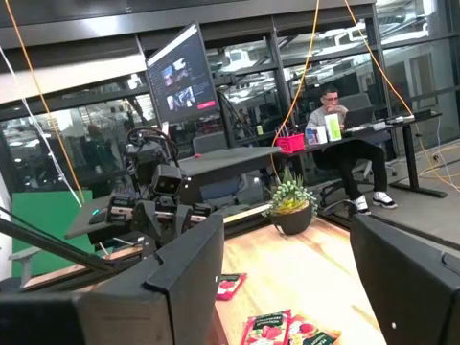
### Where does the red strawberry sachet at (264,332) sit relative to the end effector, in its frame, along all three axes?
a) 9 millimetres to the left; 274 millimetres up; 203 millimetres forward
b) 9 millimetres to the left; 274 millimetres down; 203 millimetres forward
b)

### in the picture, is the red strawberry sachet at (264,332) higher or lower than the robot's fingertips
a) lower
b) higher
a)

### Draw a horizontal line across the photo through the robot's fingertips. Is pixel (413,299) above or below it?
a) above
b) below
b)

